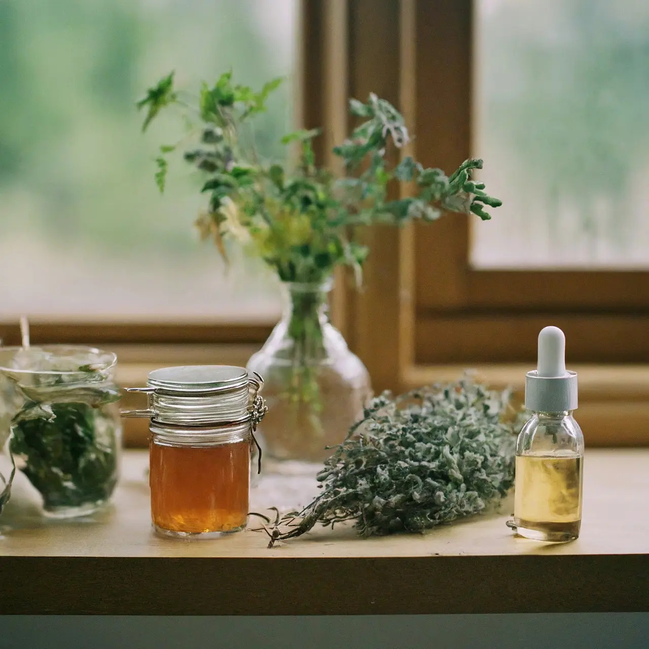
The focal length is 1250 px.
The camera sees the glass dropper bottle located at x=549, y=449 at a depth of 608 mm.
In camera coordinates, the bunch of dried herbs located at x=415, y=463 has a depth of 618 mm.
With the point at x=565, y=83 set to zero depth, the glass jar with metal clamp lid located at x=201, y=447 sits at -228 mm.
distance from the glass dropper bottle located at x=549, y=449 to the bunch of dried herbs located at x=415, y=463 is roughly 65 mm
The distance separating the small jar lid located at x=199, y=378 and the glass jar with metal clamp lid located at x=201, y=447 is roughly 38 mm.
